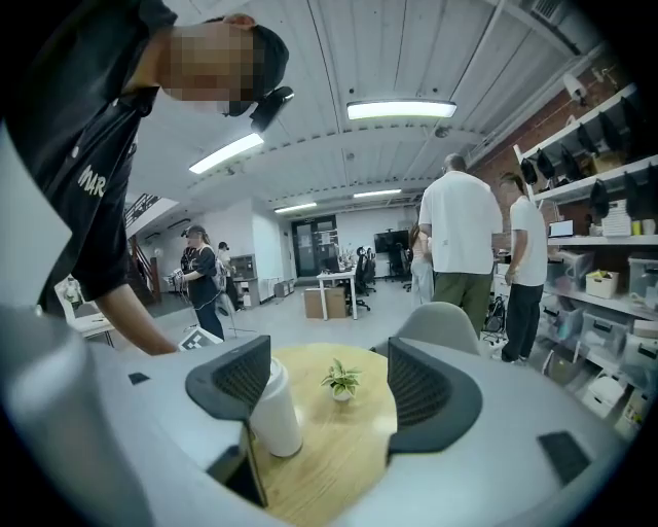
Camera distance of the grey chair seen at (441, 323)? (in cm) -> 58 cm
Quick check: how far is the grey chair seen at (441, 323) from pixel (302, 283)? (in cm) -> 511 cm
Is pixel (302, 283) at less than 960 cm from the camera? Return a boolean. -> true
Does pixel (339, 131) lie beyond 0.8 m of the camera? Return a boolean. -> true
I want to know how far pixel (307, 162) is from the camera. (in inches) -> 107 in
